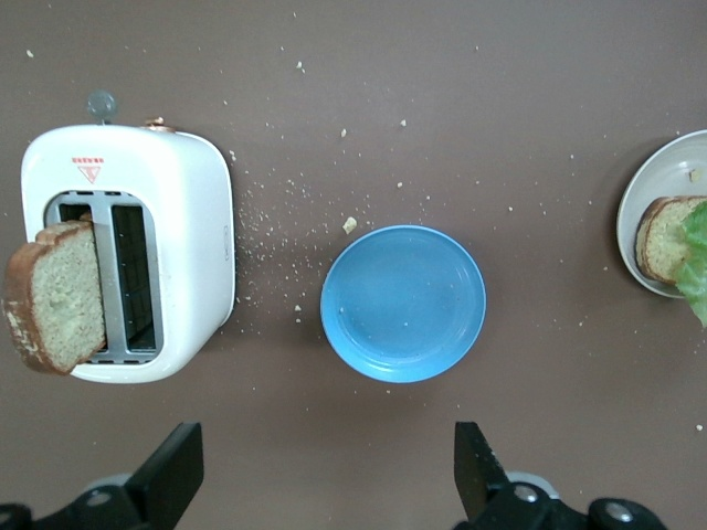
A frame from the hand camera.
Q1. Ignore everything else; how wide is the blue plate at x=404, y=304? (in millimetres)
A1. About 197 mm.

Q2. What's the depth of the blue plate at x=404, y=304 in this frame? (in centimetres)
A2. About 52.7 cm.

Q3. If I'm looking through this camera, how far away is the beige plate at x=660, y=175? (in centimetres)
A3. About 49.3 cm.

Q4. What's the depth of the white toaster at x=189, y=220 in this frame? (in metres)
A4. About 0.364 m.

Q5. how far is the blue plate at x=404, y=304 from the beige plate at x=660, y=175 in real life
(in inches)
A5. About 13.1 in.

